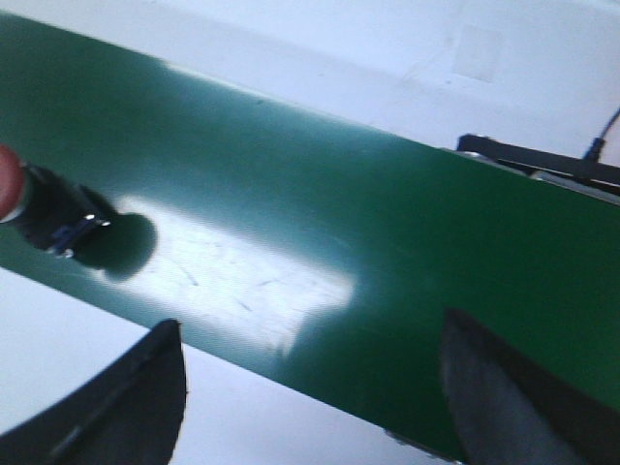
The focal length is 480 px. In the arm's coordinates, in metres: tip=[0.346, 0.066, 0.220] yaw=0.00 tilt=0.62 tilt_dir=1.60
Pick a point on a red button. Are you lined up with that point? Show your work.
Red button: at (15, 174)
Spot straight below the gripper: (323, 351)
Offset right in the picture: about -0.133 m
Offset up in the picture: about 0.078 m
Picture right, in the arm's axes = (cos(yaw), sin(yaw)) = (cos(0.00), sin(0.00)) = (1.000, 0.000)
Picture up, in the arm's axes = (-sin(yaw), cos(yaw)) = (0.000, 1.000)
Move = offset right * picture right + offset up * picture up = -0.133 * (1.000, 0.000) + 0.078 * (0.000, 1.000) = (-0.133, 0.078) m
New position = tip + move = (0.346, 0.066) + (-0.133, 0.078) = (0.213, 0.144) m
Distance to move = sqrt((-0.133)^2 + 0.078^2) = 0.154 m
Lined up (within 0.02 m)? 0.154 >= 0.02, so no
